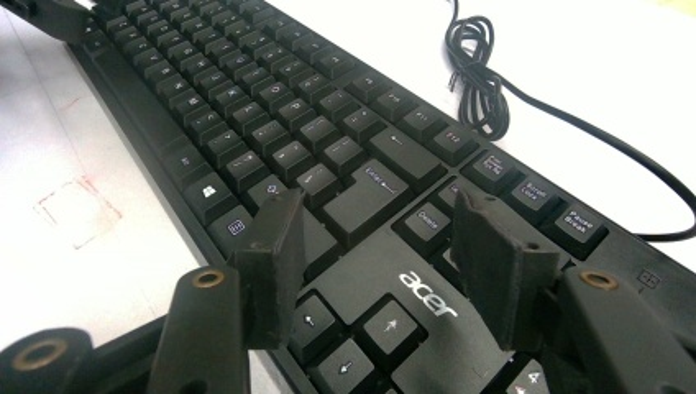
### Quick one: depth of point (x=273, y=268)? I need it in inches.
2.8

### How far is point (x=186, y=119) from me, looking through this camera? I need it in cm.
18.2

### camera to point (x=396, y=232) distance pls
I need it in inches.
5.5

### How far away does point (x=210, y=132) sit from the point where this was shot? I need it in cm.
17.5

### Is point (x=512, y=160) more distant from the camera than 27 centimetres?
nope

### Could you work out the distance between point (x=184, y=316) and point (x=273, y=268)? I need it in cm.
1.8

